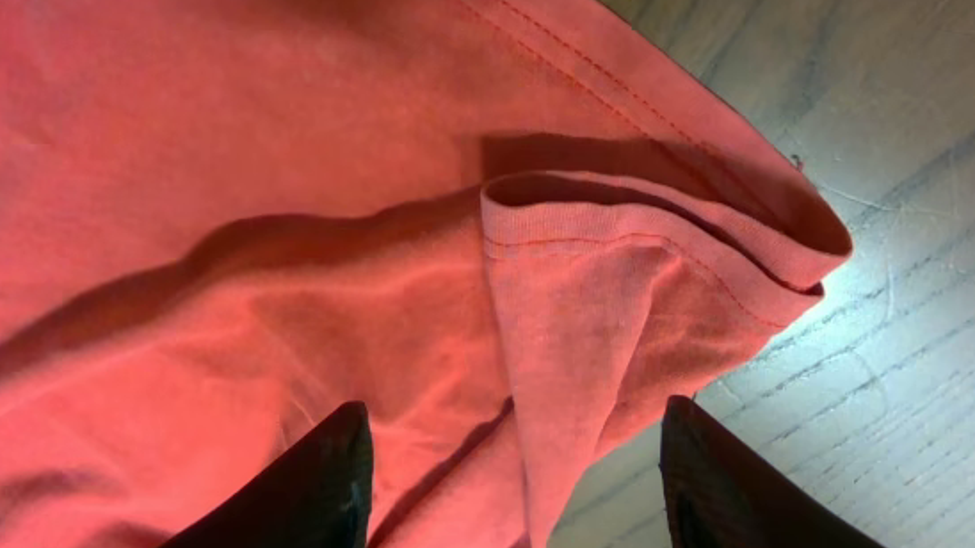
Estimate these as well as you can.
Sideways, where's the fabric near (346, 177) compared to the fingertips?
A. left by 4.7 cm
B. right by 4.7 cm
A
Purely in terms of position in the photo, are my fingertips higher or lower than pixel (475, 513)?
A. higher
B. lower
A
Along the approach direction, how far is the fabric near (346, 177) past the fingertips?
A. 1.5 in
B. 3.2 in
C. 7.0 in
B
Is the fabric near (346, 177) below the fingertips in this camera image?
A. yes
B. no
B
